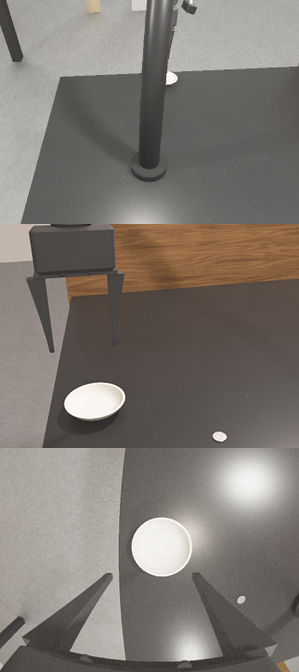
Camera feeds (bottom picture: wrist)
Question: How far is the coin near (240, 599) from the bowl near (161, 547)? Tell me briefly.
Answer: 192 millimeters or so.

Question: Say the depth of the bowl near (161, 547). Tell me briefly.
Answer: Around 254 millimeters.

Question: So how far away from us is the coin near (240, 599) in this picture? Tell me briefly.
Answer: Roughly 271 millimeters from the viewpoint.

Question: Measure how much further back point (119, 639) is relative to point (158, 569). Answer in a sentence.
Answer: The gap is 945 millimeters.

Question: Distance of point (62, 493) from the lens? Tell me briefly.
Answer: 889 millimeters or so.

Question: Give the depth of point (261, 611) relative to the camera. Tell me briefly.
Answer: Depth: 277 millimeters.

